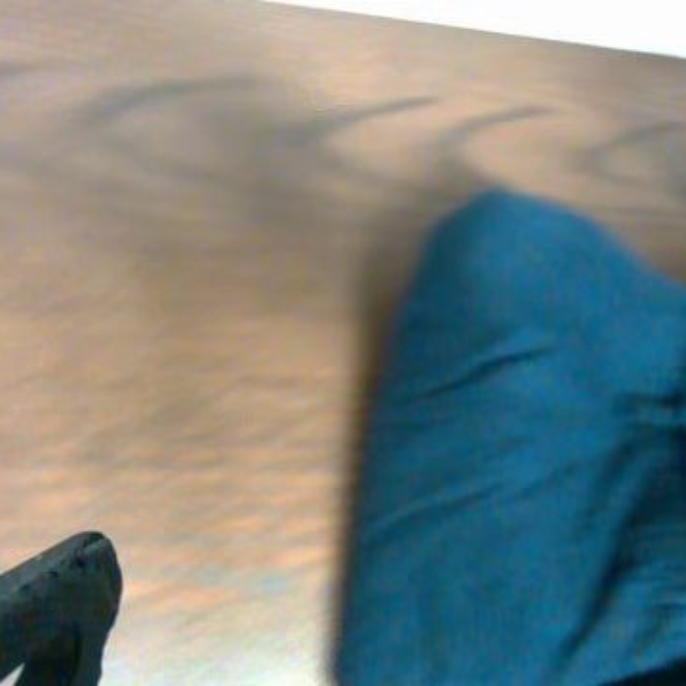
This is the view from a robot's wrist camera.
Say whether the navy cloth seen at [595, 416] is left of the gripper. Answer yes or no.
Answer: no
Along the line the hand is pointing, how far ahead of the fingertips does the navy cloth seen at [595, 416] lie, in cm? Leave out the unit.
Answer: 23.2
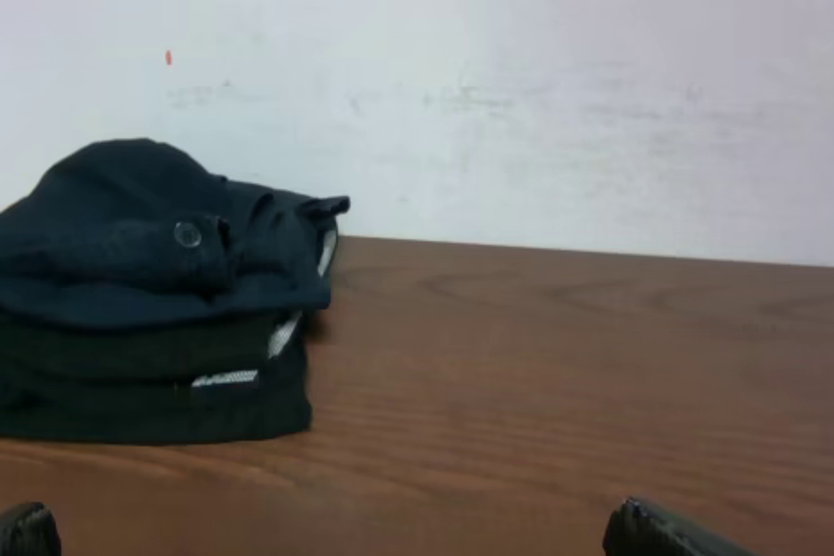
Say whether the navy cloth seen at [141, 243] is left of the gripper. Answer yes or no.
Answer: yes
Along the line the hand is pointing, how far ahead of the fingertips does the navy cloth seen at [141, 243] lie, in cm? Leave out the unit.
Answer: 27.6
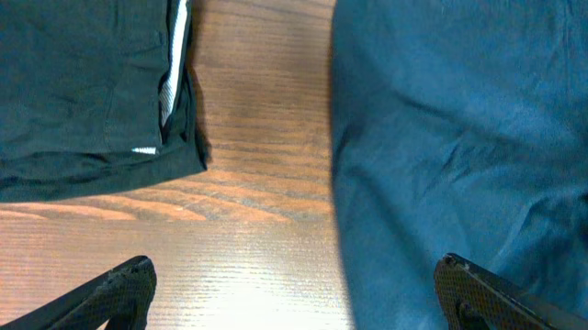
Say whether the navy fabric seen at [460, 72] is left of the gripper. Answer yes or no.
Answer: no
Along the line the hand is pointing, how far ahead of the fingertips does the navy fabric seen at [460, 72] lie, in cm? Leave out the unit.
Answer: 23.1
